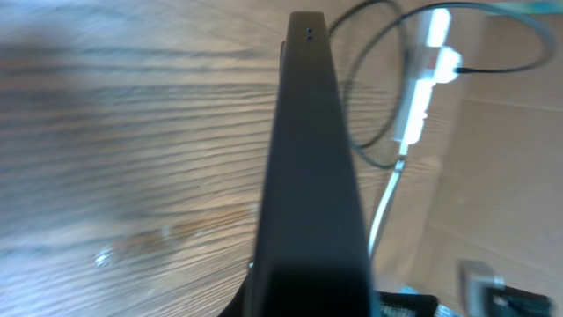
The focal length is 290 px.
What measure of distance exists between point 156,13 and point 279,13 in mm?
101

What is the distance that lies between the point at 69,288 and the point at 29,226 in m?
0.048

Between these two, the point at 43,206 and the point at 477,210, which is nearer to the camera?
the point at 43,206

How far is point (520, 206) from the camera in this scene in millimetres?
718

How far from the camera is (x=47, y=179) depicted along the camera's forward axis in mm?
146

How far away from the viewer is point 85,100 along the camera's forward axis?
0.149 metres

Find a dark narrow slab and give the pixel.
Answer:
(307, 176)

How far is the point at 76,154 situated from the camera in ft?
0.501

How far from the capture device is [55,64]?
13.6cm

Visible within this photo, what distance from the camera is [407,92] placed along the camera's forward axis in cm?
44.9

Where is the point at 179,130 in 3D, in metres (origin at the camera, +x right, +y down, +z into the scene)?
(-0.070, -0.019, 0.193)

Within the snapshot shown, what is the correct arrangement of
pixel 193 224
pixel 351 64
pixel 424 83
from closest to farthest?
pixel 193 224 → pixel 351 64 → pixel 424 83

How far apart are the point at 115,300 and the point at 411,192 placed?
61.4 cm

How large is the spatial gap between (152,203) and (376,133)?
33.4cm

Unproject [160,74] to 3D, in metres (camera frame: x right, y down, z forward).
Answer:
(-0.074, -0.052, 0.174)

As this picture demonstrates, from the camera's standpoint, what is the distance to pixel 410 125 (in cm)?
45.6

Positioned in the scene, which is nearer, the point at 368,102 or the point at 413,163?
the point at 368,102

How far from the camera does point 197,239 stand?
23.0cm
